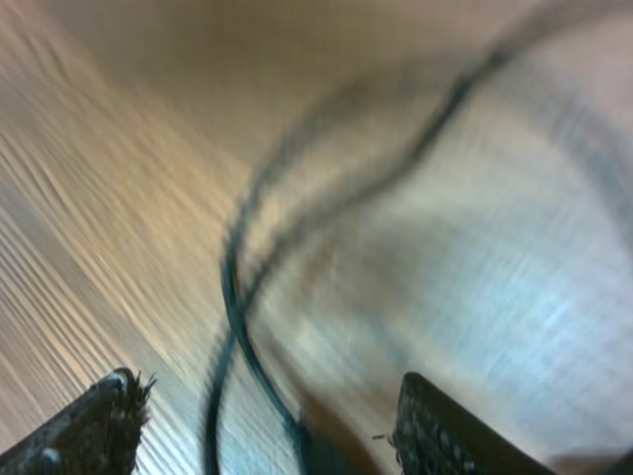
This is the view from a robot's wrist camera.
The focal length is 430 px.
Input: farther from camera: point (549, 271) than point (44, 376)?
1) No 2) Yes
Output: 1
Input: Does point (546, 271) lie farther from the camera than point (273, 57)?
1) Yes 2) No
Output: 2
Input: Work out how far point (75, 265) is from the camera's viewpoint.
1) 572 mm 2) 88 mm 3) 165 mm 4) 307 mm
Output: 3
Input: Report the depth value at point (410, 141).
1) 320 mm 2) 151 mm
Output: 2
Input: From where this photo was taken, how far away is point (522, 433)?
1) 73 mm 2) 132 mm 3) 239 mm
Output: 2
